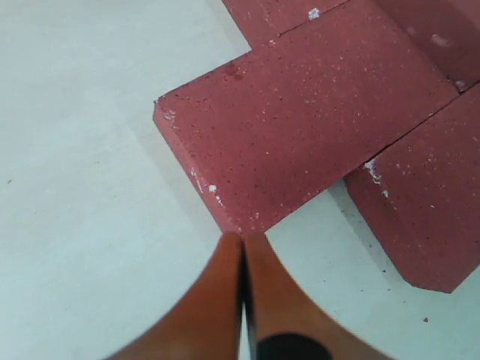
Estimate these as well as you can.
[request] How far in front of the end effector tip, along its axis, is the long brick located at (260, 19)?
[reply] roughly 22.3 centimetres
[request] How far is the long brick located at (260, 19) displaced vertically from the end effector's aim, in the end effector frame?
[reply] 7.6 centimetres up
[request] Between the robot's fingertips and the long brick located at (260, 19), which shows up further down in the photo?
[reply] the robot's fingertips
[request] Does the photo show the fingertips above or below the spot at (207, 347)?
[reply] above
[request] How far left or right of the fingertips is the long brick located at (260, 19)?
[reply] 1.6 centimetres right
